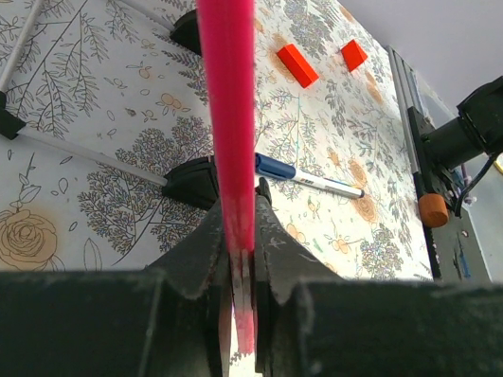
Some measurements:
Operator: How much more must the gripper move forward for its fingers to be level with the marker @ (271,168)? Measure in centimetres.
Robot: The marker @ (271,168): 11.0 centimeters.
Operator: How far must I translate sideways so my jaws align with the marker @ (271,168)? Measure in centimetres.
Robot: Around 2.0 centimeters right.
